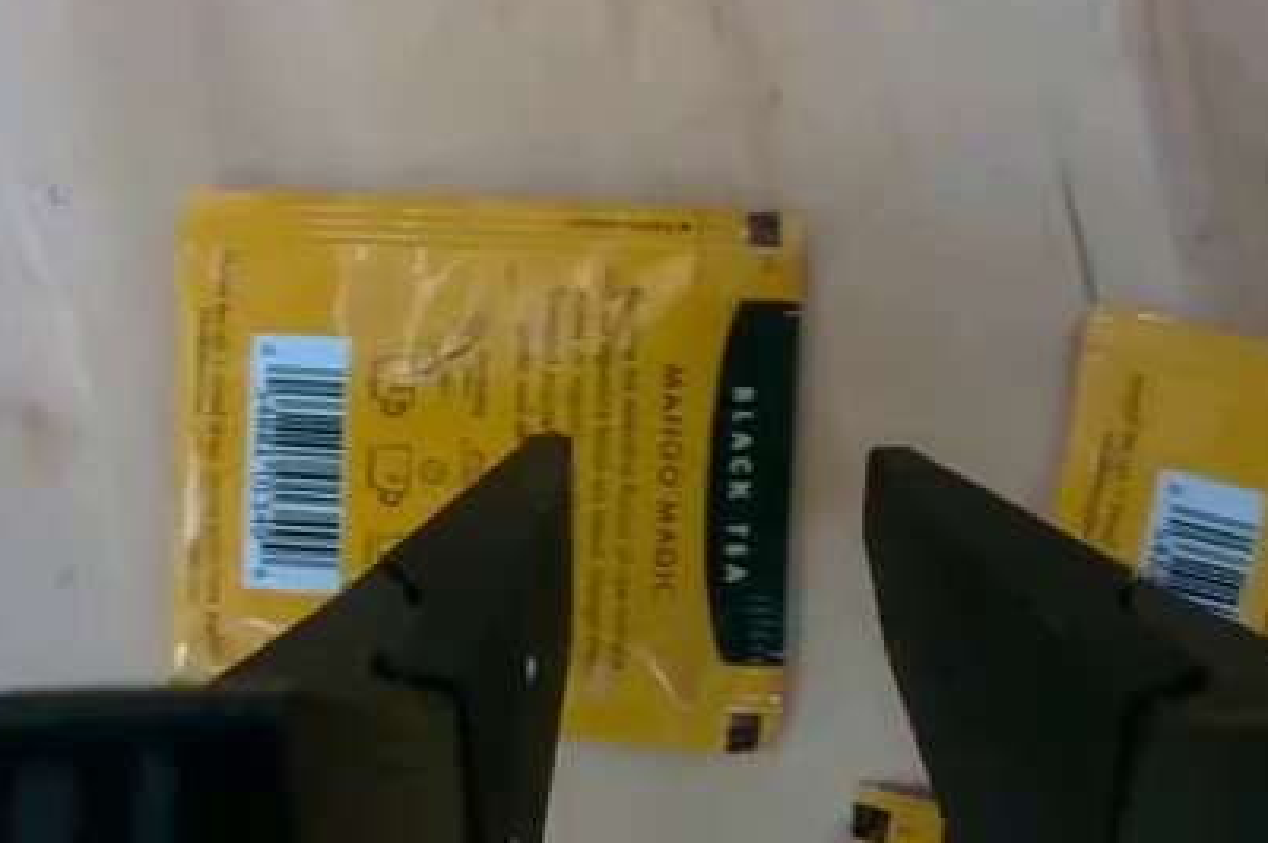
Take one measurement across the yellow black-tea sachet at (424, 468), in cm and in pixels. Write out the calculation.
Real size: about 7.4 cm
Edges: (179, 459), (790, 483)
Size in pixels = sqrt((790 - 179)^2 + (483 - 459)^2) = 611 px
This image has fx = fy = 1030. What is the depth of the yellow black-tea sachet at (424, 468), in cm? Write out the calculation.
Distance from the camera = focal length * real size / size in pixels = 1030 * 7.4 / 611 = 12.5 cm
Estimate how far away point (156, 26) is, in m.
0.128
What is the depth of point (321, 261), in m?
0.124
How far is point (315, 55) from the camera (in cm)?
12.7
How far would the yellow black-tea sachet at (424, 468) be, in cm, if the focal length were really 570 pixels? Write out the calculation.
Distance from the camera = focal length * real size / size in pixels = 570 * 7.4 / 611 = 6.9 cm
